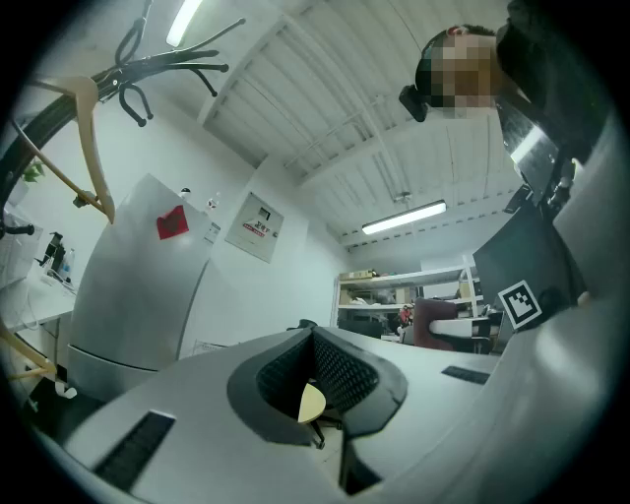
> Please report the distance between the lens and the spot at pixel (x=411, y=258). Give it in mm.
2561 mm
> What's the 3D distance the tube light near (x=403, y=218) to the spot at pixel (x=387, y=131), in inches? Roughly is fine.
42 in
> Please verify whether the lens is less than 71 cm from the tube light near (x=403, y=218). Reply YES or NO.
NO
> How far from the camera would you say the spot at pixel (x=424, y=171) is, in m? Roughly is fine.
1.53 m
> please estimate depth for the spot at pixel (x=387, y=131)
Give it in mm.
1189 mm
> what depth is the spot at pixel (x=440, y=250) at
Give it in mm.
2260 mm
